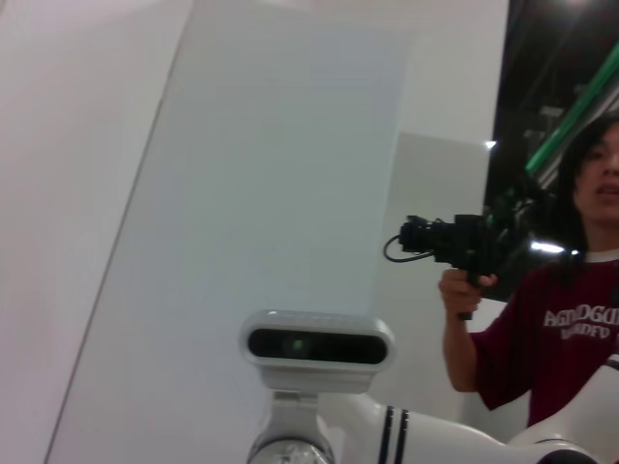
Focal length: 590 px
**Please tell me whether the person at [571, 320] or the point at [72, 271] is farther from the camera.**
That's the person at [571, 320].

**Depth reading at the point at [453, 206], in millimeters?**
The point at [453, 206] sits about 1711 mm away.

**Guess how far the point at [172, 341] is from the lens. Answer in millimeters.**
Depth: 777 mm.

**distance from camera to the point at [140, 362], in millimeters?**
767 mm from the camera.

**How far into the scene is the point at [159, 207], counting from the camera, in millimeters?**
Roughly 830 mm from the viewpoint.

